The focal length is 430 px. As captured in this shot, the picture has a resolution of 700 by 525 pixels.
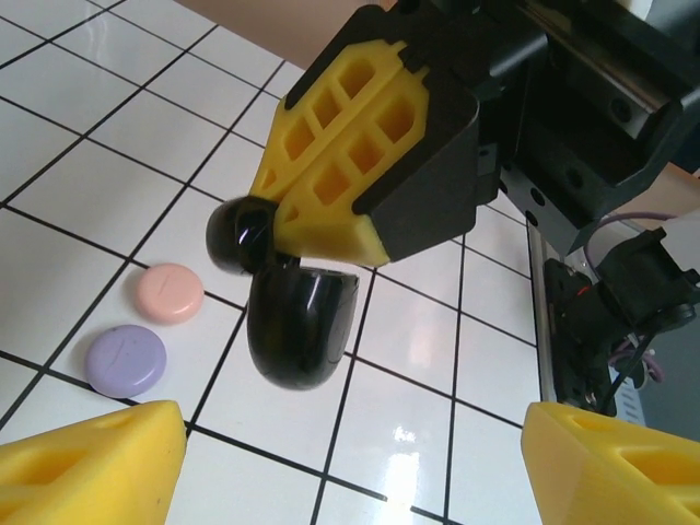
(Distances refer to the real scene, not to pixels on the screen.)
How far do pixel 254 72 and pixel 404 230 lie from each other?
51.0 cm

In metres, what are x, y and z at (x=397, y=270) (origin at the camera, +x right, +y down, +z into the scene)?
(0.052, 0.006, 0.452)

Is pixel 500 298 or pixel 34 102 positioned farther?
pixel 500 298

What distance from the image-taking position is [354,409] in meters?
0.345

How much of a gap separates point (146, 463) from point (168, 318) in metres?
0.255

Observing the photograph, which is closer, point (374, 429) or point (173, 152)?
point (374, 429)

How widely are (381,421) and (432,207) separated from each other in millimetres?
268

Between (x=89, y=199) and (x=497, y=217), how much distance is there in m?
0.474

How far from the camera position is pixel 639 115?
93 millimetres

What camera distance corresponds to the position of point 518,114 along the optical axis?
11.6 cm

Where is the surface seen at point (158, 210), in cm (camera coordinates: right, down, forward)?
(-16.7, -4.8, 37.9)

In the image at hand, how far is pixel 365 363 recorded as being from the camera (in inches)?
14.71

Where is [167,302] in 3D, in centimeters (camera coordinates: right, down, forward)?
(-13.1, 2.7, 31.5)

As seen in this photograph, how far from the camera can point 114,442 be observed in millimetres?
71

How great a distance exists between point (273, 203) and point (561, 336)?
45.0 centimetres

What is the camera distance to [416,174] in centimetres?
10.4

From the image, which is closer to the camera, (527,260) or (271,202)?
(271,202)

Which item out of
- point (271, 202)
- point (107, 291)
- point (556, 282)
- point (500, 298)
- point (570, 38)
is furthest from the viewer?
point (556, 282)

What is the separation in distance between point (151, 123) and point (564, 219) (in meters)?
0.426

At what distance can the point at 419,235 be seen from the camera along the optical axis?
132 mm

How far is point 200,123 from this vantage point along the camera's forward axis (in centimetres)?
46.3

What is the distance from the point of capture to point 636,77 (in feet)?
0.304

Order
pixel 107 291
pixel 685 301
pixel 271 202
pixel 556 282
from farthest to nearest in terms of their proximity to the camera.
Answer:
pixel 556 282 → pixel 685 301 → pixel 107 291 → pixel 271 202
